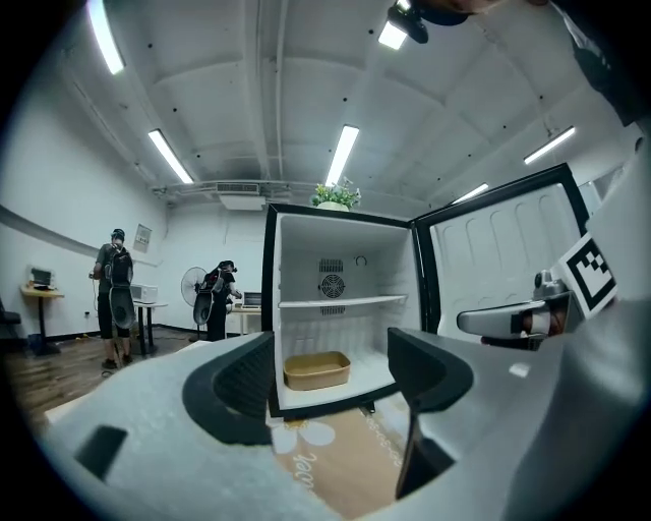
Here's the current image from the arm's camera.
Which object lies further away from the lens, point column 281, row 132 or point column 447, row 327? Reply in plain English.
In terms of distance to the camera, between point column 281, row 132 and point column 447, row 327 the larger belongs to point column 281, row 132.

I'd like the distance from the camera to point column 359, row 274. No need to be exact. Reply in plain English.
The camera sees point column 359, row 274 at a depth of 0.6 m.

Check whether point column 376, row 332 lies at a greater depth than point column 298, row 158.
No

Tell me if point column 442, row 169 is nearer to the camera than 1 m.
No

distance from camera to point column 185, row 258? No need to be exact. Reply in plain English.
Looking through the camera, point column 185, row 258 is about 2.8 m away.

